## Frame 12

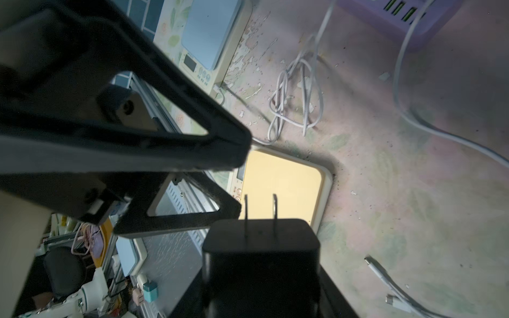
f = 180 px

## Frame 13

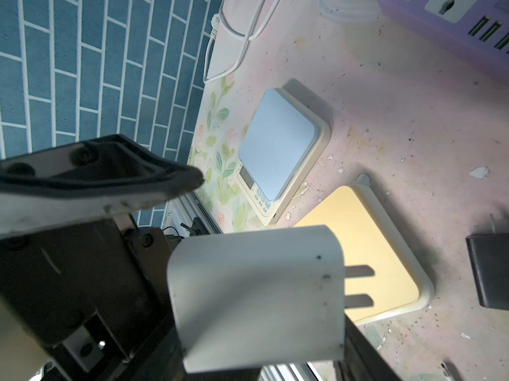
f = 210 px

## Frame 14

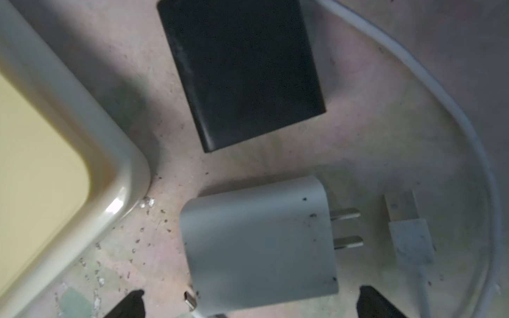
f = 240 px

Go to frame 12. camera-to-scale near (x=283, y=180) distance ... 26 centimeters
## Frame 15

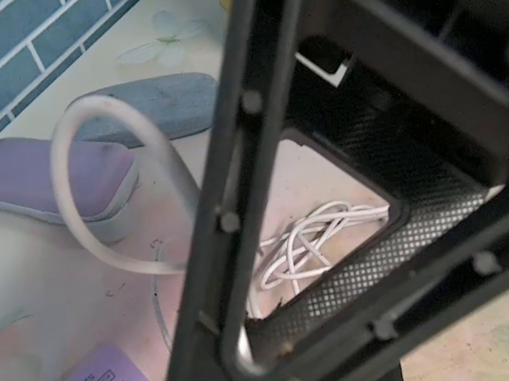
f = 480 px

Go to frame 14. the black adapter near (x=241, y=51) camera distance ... 8 centimeters
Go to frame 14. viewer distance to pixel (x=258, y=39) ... 8 centimeters
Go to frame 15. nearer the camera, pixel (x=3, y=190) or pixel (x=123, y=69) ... pixel (x=3, y=190)
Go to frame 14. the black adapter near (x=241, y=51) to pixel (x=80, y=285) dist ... 14 centimeters
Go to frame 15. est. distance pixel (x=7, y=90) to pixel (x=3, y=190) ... 16 centimeters
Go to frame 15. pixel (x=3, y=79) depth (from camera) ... 52 centimeters
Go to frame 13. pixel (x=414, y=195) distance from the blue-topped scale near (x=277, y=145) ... 18 centimeters
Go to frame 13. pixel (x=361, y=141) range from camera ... 26 centimeters
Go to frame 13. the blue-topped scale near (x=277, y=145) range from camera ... 32 centimeters
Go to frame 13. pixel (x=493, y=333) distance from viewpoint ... 17 centimeters
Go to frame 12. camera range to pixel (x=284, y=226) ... 8 centimeters
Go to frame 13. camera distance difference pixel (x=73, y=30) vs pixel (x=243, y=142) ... 6 centimeters
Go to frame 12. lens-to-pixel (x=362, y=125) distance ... 23 centimeters
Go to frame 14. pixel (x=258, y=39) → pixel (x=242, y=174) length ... 6 centimeters
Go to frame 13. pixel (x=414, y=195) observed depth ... 22 centimeters
